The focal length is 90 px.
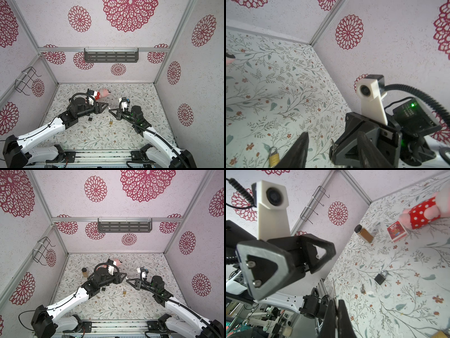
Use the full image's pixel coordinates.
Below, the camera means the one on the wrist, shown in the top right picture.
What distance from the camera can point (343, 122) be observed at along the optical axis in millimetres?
563

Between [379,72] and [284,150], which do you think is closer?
[284,150]

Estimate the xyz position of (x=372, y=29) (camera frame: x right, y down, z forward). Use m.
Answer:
(0.208, -0.311, 0.583)

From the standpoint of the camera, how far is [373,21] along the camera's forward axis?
0.573 m

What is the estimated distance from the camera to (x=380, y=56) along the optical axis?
0.594 metres

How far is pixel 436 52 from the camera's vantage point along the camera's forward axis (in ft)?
1.568

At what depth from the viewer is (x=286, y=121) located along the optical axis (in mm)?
341

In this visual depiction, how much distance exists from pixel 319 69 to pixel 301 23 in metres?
0.301

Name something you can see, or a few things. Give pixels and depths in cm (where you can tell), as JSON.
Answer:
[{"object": "brass padlock", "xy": [273, 157], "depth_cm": 26.0}, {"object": "key", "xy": [332, 143]}]

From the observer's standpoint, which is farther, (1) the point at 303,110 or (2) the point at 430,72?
(2) the point at 430,72

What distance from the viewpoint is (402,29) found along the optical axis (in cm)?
51.7

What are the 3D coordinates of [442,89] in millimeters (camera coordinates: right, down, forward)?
(515, 27, 497)

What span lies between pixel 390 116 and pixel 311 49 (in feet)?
2.291

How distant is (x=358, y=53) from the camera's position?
0.651m

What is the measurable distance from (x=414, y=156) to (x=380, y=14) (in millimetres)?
623

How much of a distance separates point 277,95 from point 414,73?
68.5 centimetres

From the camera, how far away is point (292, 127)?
34.7cm
